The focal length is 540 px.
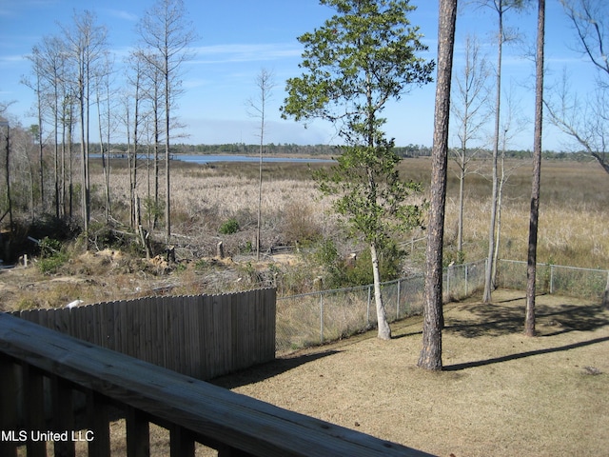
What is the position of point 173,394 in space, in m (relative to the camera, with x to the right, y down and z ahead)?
(-0.34, 0.43, 1.39)

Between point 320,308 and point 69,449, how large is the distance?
12120 mm

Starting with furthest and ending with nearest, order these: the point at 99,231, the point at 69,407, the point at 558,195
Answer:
the point at 558,195, the point at 99,231, the point at 69,407

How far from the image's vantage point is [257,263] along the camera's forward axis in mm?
22438

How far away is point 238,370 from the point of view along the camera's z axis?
35.9 ft

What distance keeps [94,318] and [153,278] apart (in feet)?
37.5

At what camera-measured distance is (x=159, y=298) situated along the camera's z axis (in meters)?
9.45

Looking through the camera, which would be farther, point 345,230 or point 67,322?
point 345,230

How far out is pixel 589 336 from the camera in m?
15.4

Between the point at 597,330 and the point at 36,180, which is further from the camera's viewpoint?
the point at 36,180

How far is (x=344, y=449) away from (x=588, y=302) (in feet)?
71.3

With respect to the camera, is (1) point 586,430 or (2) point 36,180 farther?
(2) point 36,180

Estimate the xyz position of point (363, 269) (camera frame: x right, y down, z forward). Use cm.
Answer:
(187, 132, 1730)

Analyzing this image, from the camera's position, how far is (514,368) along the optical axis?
12078 mm

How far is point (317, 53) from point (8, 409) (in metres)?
12.4

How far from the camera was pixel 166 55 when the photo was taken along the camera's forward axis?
78.7 feet

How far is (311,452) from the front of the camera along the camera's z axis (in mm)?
1153

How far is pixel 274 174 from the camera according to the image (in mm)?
79750

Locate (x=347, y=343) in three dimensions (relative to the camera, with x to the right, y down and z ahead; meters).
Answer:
(1.10, 2.90, 13.71)

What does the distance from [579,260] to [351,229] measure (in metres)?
16.1

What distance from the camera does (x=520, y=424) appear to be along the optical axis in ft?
29.1

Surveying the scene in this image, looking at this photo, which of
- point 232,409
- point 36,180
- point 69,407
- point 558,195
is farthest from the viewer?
point 558,195

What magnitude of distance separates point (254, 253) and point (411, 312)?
10.0 m
